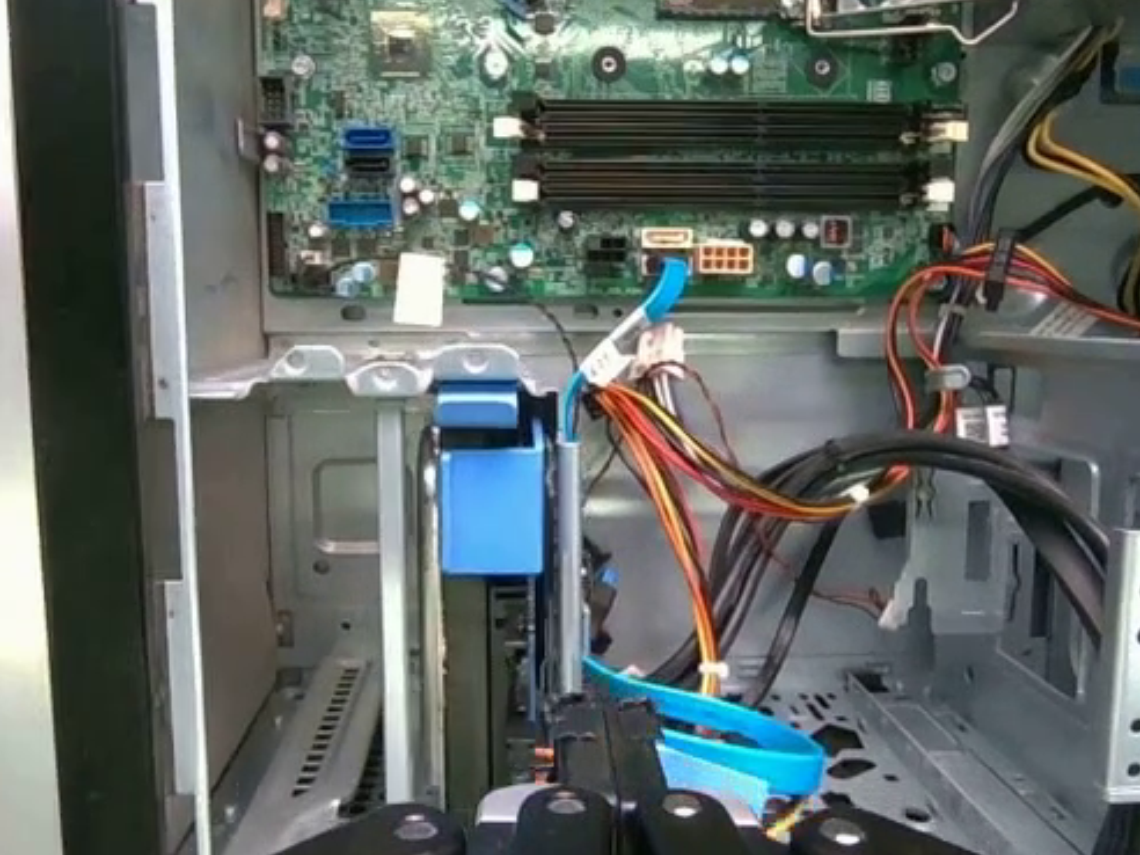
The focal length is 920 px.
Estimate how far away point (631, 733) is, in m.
0.149
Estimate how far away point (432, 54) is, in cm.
31.8
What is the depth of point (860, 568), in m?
0.360
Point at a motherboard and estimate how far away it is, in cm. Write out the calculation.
Position in the image: (543, 72)
Opposite edges: (260, 71), (958, 71)
Span in pixels = 958 - 260 = 698 px
Actual span ≈ 24.6 cm
Distance from the camera = focal length × actual span / span in pixels = 920 × 24.6 / 698 = 32.4 cm
